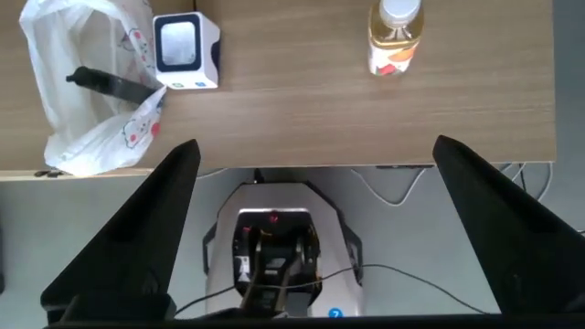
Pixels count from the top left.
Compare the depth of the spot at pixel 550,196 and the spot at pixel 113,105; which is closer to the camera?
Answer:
the spot at pixel 113,105
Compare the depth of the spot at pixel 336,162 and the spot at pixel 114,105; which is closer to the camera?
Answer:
the spot at pixel 336,162
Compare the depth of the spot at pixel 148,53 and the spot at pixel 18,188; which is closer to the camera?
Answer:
the spot at pixel 148,53
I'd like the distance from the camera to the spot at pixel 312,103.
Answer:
0.503 meters
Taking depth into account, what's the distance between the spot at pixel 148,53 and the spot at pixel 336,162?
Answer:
0.386 meters
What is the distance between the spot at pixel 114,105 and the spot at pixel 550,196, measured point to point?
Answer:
1.389 meters
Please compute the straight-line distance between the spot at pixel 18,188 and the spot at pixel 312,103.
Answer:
1.824 meters
